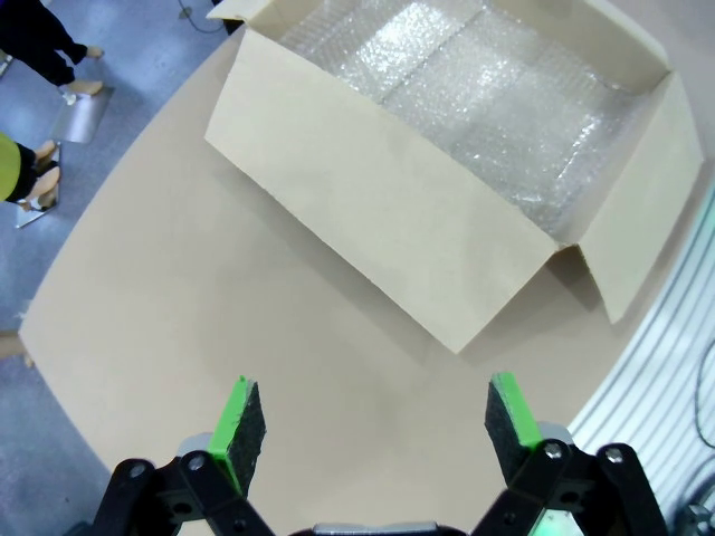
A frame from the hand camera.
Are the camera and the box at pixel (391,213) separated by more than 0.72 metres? no
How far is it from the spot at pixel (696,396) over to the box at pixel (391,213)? Just about 0.413 metres.
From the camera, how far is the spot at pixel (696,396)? The spot at pixel (696,396) sits about 0.334 metres away.
